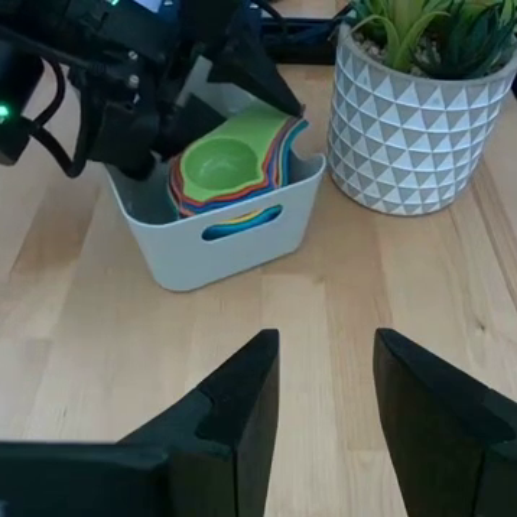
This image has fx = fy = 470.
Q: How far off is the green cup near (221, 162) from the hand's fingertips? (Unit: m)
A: 0.233 m
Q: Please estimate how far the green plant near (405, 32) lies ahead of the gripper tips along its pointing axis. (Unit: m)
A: 0.236 m
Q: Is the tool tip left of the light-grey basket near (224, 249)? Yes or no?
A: no
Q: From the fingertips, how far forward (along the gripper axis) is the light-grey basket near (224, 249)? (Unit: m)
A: 0.200 m
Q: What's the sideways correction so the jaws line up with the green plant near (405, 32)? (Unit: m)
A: right: 0.069 m
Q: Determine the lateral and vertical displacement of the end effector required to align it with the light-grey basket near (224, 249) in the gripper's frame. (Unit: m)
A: left: 0.049 m and down: 0.041 m
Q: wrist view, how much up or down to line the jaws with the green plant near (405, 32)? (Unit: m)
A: up: 0.094 m
